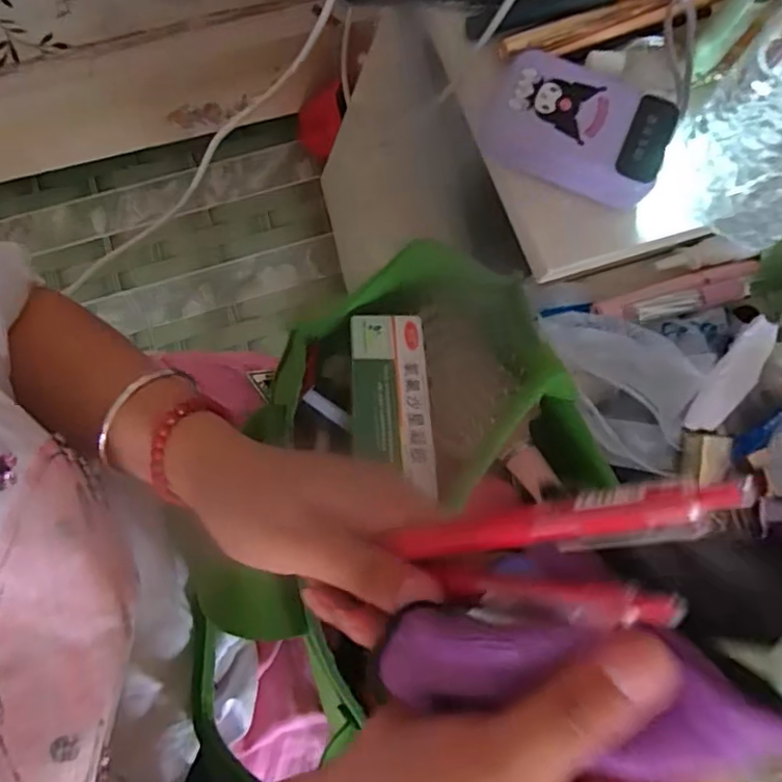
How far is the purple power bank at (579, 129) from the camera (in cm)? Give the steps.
Edge pixels: (490, 95), (663, 162)
Actual size ≈ 10.4 cm
Size in pixels = √((663 - 490)² + (162 - 95)²) = 186 px
Focal length ≈ 620 px
Depth = focal length · actual size / size in pixels = 620 · 10.4 / 186 = 34.7 cm
